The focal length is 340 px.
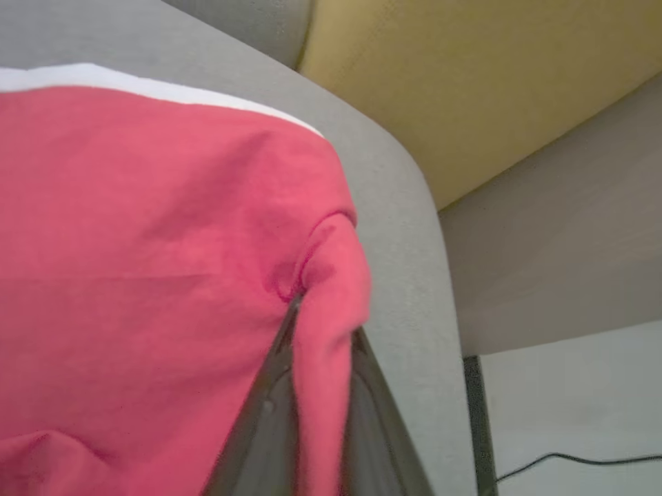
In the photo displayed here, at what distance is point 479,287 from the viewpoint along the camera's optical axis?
507 mm

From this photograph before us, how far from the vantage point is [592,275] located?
39.1cm

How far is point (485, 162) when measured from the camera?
1.556 ft

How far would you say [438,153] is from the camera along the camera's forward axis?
18.15 inches

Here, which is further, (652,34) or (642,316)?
(642,316)

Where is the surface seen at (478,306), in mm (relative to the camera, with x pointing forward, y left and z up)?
(502, -215, -87)

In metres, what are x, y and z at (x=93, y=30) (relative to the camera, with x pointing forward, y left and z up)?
(0.205, 0.145, 0.133)

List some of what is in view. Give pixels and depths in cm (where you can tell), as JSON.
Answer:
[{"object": "seat", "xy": [411, 240], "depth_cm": 30.4}, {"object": "garment", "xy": [81, 276]}]

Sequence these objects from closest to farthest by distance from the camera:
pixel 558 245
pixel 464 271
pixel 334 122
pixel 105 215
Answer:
pixel 105 215, pixel 334 122, pixel 558 245, pixel 464 271

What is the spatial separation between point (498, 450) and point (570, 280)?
1.405 feet

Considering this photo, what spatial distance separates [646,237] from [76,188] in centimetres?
48.7

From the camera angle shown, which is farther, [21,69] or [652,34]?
[652,34]

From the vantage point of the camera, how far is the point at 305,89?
0.314 metres

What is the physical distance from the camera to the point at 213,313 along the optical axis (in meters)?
0.149

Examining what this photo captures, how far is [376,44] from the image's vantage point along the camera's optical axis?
1.181ft

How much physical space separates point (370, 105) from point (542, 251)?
0.286 m

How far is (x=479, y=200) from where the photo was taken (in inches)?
21.43

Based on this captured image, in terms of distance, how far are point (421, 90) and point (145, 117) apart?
1.004 feet
